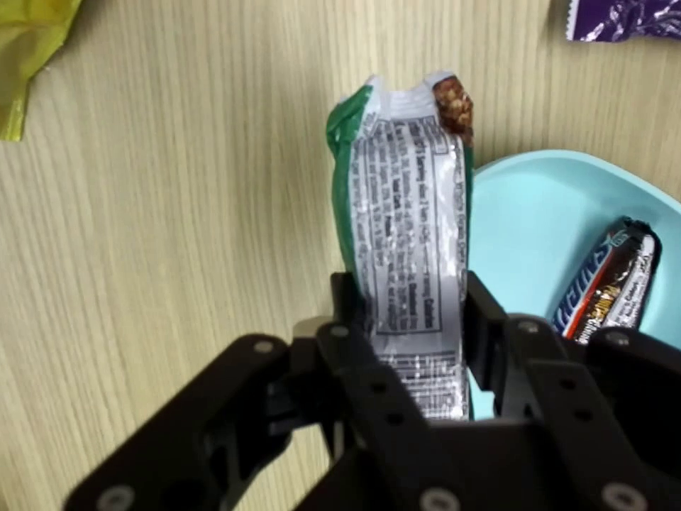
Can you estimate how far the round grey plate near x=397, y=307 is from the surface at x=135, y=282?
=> Can't see any round grey plate
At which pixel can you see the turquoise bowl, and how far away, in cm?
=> x=533, y=213, 27.2cm
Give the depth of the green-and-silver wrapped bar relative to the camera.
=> Roughly 14.2cm
